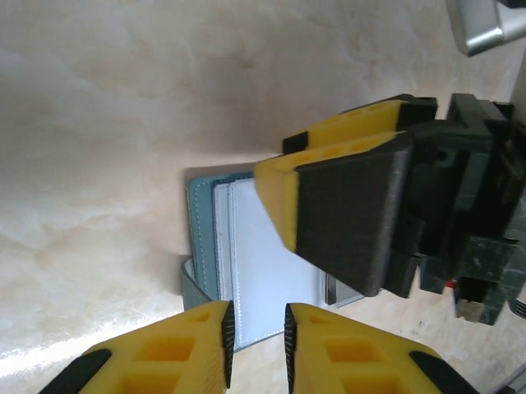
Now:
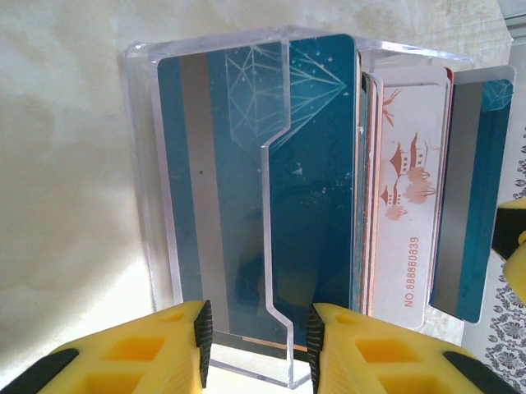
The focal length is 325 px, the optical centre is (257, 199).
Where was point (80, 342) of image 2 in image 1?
on the gripper
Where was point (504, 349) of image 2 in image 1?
out of view
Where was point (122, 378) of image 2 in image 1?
on the gripper
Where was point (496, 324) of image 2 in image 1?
out of view
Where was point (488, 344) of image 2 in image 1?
out of view
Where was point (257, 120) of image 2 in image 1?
out of view
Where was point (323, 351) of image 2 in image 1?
on the gripper
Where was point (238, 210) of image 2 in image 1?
out of view
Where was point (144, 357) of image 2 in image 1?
on the gripper
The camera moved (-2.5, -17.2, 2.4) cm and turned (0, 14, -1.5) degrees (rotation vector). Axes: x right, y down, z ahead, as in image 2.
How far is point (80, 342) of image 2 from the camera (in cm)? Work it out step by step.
Same point in image 1: it moves with the camera, so can't triangulate
Depth ≈ 6.6 cm
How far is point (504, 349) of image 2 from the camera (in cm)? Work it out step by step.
Same point in image 1: out of view, so can't triangulate
Depth ≈ 59.0 cm
